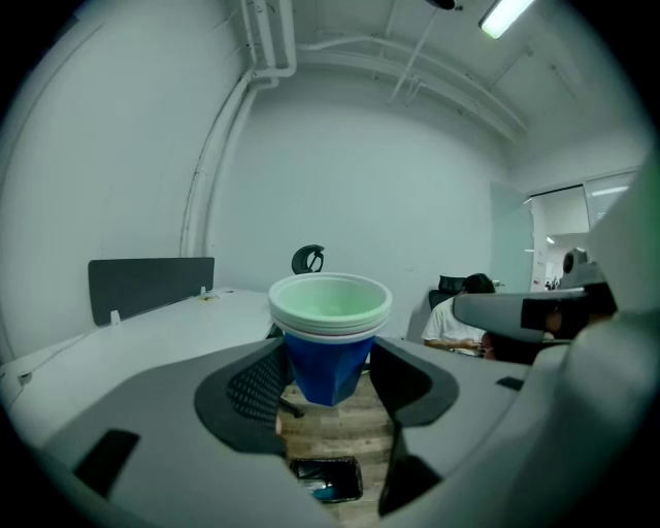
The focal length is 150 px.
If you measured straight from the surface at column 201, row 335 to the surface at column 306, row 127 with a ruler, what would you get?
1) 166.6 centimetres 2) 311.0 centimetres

1

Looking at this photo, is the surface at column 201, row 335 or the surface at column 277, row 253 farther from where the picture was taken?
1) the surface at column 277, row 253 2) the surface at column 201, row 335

1

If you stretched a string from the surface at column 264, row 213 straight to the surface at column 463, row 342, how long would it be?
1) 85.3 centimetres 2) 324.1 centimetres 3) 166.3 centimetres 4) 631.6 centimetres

3

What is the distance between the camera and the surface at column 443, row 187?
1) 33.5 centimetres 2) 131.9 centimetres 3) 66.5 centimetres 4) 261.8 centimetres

2

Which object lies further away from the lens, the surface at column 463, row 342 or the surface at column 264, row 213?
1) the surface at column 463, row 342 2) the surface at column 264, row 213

2

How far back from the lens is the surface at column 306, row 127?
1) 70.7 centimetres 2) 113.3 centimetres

2

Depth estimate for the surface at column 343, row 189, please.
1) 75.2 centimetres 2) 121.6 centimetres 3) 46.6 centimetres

2

